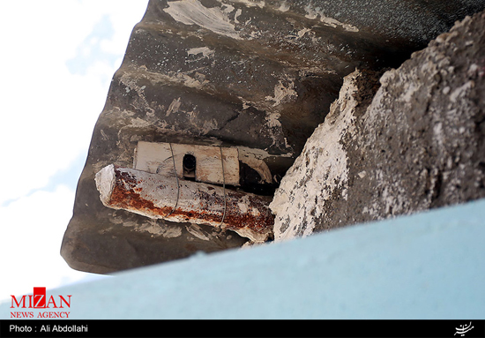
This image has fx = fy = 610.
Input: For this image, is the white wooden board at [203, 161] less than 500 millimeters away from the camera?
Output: no
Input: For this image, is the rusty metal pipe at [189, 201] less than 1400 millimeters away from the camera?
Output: yes
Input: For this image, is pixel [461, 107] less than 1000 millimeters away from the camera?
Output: yes
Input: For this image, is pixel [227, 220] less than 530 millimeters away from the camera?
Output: no
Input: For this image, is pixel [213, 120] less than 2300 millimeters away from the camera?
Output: yes
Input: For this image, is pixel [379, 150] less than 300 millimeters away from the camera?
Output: no
